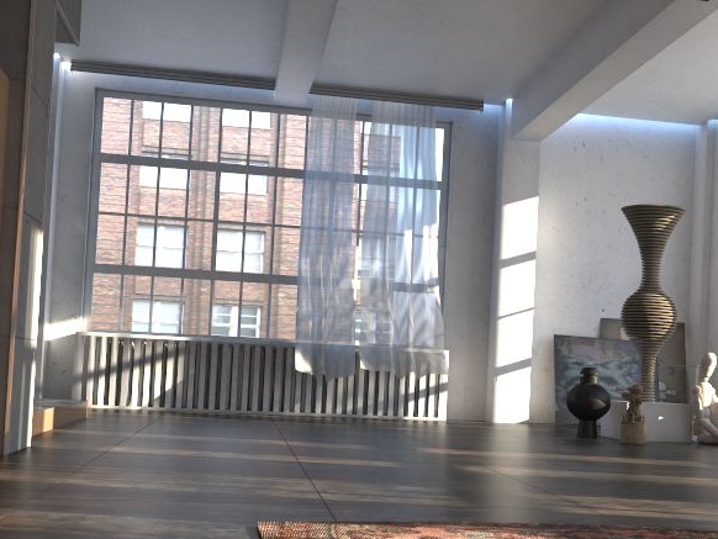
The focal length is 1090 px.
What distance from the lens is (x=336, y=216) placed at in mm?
13404

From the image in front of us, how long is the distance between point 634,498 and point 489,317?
8764mm

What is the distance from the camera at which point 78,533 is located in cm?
340

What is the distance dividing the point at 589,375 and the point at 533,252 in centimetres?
315

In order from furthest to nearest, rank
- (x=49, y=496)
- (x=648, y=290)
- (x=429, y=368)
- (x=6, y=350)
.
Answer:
(x=429, y=368) → (x=648, y=290) → (x=6, y=350) → (x=49, y=496)

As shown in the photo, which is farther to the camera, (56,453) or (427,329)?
(427,329)

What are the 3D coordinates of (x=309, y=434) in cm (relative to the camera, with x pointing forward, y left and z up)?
(908, 41, -137)

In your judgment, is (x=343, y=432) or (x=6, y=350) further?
(x=343, y=432)

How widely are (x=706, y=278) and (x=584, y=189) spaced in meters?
1.94

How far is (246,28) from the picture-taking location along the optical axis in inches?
451

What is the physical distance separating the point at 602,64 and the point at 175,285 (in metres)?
5.85

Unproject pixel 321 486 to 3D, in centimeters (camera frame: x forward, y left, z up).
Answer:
(500, 17, -100)

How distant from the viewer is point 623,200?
13996mm

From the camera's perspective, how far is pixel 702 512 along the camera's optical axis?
447 centimetres

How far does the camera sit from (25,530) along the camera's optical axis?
342 centimetres

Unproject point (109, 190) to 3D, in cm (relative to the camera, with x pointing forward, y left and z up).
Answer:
(1329, 291, 91)

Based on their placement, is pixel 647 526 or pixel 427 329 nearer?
pixel 647 526

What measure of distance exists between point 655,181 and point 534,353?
2782mm

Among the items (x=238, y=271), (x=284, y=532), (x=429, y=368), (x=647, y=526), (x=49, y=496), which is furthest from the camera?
(x=238, y=271)

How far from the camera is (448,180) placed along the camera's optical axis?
13.7 m

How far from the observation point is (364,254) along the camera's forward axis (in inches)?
523

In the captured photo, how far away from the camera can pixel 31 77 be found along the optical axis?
6355 mm

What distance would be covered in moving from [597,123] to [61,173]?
21.7ft
